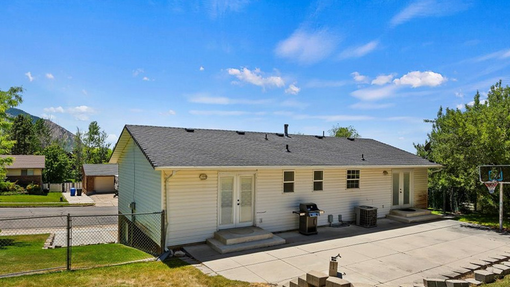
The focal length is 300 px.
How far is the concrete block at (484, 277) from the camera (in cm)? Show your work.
Opposite edges: (473, 273), (495, 280)
Physical size ≈ 42.4 cm
Size in pixels = √((495 - 473)² + (280 - 273)²) = 23 px
Distance from the camera = focal length · physical size / size in pixels = 300 · 42.4 / 23 = 553.0 cm
